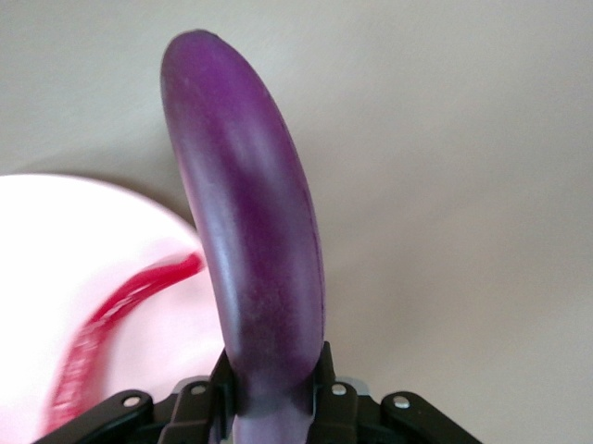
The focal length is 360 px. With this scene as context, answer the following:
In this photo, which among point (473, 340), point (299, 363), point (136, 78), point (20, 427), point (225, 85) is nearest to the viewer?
point (225, 85)

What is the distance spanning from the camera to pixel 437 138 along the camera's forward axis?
0.252 meters

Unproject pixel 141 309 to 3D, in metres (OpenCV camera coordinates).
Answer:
(-0.099, 0.052, 0.224)

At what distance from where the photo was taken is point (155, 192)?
0.214m

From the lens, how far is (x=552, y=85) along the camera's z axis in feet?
0.869

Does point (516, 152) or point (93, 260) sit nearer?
point (93, 260)

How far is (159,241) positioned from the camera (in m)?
0.211

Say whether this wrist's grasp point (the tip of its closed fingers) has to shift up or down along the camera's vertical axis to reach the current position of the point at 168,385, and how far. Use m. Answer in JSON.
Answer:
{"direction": "down", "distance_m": 0.046}

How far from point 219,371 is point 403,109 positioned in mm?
198

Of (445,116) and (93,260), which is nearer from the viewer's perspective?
(93,260)

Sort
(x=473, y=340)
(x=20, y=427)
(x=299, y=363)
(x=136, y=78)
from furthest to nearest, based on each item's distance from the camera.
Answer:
(x=473, y=340)
(x=20, y=427)
(x=136, y=78)
(x=299, y=363)

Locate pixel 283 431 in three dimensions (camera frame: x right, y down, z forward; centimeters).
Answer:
(-0.6, 7.7, 13.3)

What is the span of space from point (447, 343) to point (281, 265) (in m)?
0.247

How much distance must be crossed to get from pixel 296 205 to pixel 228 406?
3.06 inches

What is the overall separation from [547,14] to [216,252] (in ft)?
0.945

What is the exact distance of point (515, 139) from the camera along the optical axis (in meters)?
0.268

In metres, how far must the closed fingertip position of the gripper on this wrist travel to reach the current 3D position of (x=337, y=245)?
0.108

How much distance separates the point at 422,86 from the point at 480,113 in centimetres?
5.2

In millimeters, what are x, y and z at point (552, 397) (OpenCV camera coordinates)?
(250, 169, 352)

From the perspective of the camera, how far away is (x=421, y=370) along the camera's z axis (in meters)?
0.301

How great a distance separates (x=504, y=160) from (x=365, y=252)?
0.420 ft

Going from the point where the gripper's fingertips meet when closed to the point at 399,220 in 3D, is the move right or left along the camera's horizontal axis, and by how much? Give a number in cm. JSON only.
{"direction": "right", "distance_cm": 8.3}

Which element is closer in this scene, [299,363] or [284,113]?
[299,363]

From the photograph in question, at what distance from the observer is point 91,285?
21.3cm

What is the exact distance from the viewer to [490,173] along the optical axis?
0.886ft

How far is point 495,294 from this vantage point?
301 millimetres

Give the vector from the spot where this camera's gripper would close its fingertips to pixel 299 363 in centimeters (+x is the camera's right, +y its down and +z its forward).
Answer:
(1.0, -1.5, -4.0)
